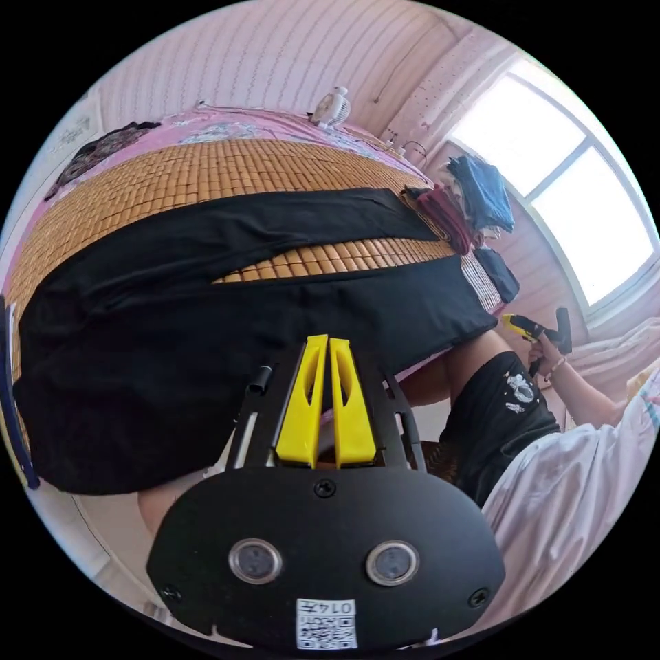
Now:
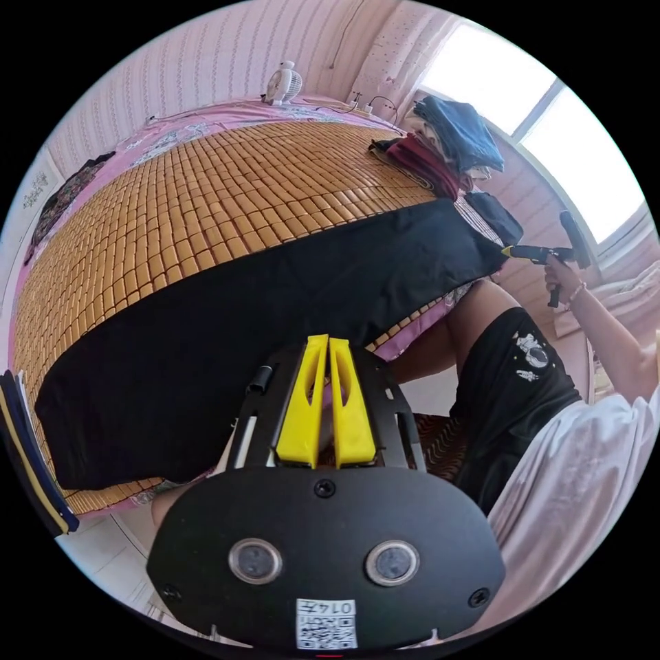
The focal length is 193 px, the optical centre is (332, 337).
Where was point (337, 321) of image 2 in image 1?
[371, 339]
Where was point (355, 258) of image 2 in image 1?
[388, 290]
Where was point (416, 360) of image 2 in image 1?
[412, 391]
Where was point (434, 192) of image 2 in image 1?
[450, 244]
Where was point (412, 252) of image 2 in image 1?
[429, 294]
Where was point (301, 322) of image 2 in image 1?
[343, 334]
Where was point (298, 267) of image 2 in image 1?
[342, 287]
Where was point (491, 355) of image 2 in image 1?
[483, 389]
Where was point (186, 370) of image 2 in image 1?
[228, 355]
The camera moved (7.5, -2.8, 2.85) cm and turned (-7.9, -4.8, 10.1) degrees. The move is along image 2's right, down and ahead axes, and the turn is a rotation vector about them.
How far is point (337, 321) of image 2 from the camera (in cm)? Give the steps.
In image 1: (371, 339)
Lens distortion: small
Without the rotation = (371, 339) rotated by (7.9, 4.8, -10.1) degrees = (386, 304)
Shift in x = 386 - 337 = 49 px
Pixels from centre = 386 - 332 = 54 px
Depth = (focal length * move right - pixels from centre * move ahead) / shift = (193 * 7.5 - 54 * 2.85) / 49 = (1447.5 - 153.9) / 49 = 1293.6 / 49 = 26.4 cm
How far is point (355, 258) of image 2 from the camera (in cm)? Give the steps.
In image 1: (388, 290)
Lens distortion: small
Without the rotation = (388, 290) rotated by (7.9, 4.8, -10.1) degrees = (397, 247)
Shift in x = 397 - 355 = 42 px
Pixels from centre = 397 - 332 = 65 px
Depth = (focal length * move right - pixels from centre * move ahead) / shift = (193 * 7.5 - 65 * 2.85) / 42 = (1447.5 - 185.25) / 42 = 1262.25 / 42 = 30.1 cm
